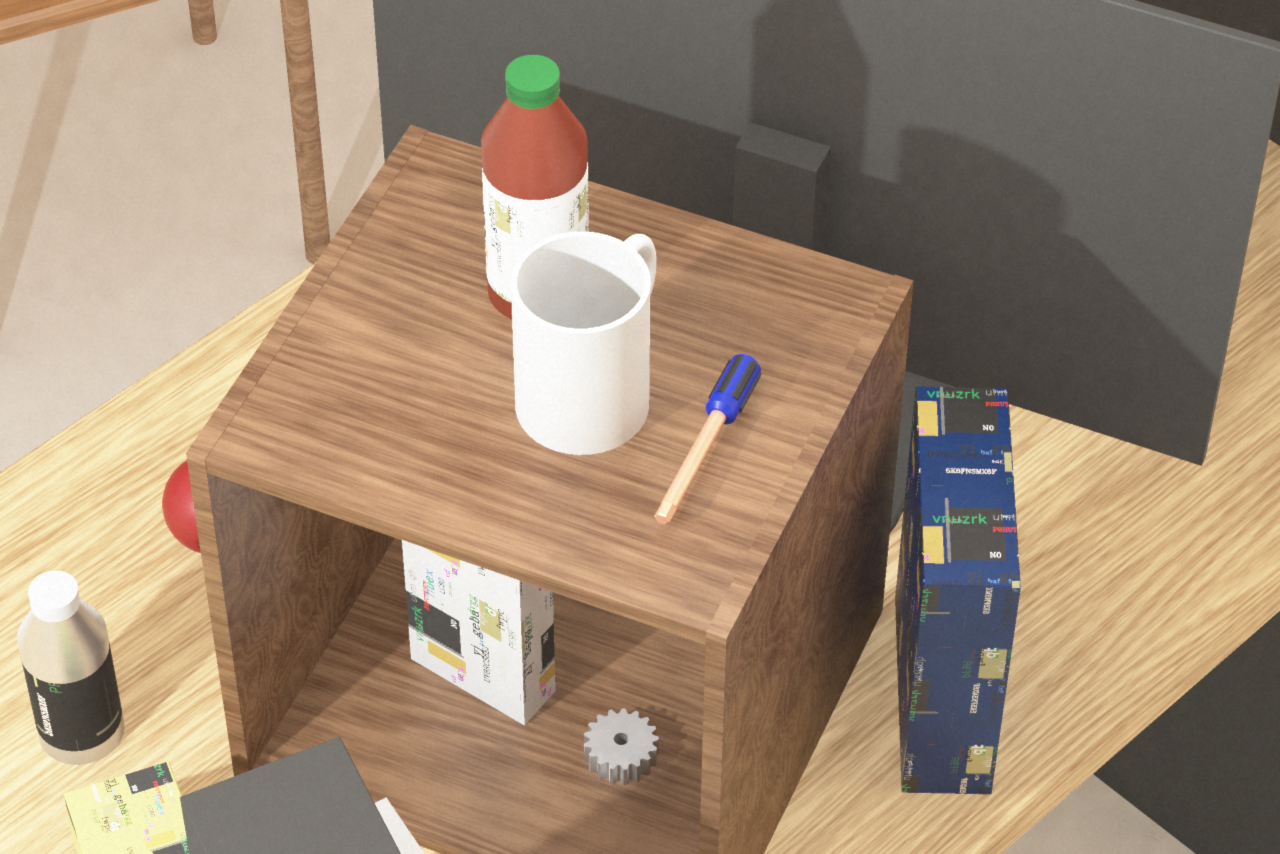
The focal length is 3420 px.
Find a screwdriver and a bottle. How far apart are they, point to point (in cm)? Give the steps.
Screwdriver: pixel (719, 413), depth: about 194.5 cm
Bottle: pixel (530, 172), depth: about 191.7 cm
Offset across the image: about 17.2 cm
Depth offset = 194.5 - 191.7 = 2.8 cm
Distance = sqrt(offset across the image^2 + depth offset^2) = sqrt(17.2^2 + 2.8^2) = 17.4 cm
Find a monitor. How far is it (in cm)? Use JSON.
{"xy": [922, 166], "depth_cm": 214.5}
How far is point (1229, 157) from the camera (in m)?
2.033
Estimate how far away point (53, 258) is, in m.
3.700
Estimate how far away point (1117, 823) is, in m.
3.223
